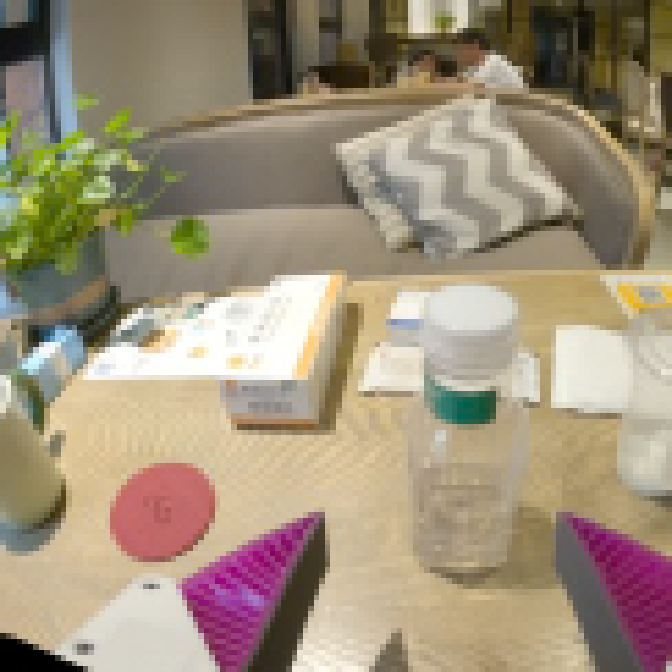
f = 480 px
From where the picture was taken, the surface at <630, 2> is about 3950 millimeters away.
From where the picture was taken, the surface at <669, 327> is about 240 millimeters away.
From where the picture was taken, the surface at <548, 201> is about 1067 millimeters away.
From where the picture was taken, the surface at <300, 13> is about 3856 millimeters away.
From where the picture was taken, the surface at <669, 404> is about 216 millimeters away.
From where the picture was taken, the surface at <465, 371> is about 183 millimeters away.
